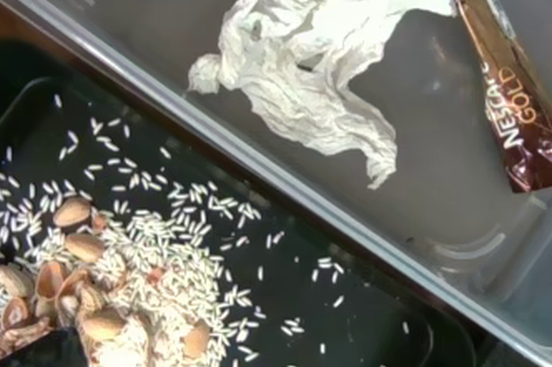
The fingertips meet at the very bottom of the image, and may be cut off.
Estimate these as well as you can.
Compute the left/right, up/down and forward/back components of the move to the white tissue, in the hand frame. (in centimetres) -> left 1.3; up 3.1; forward 17.9
In a straight line, how far is the gold-brown wrapper from the fingertips? (in centimetres) -> 20.2
